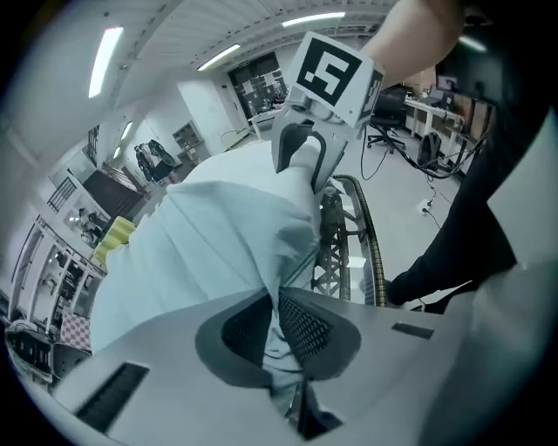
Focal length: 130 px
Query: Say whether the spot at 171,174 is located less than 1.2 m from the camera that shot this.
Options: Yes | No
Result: No
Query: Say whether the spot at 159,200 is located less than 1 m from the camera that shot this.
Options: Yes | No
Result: No
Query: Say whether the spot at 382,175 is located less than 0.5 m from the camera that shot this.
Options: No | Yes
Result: No
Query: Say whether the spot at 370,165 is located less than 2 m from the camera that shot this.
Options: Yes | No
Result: Yes
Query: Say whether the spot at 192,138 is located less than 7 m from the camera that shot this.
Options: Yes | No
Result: Yes
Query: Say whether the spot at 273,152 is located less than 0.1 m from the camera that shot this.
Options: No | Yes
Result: No
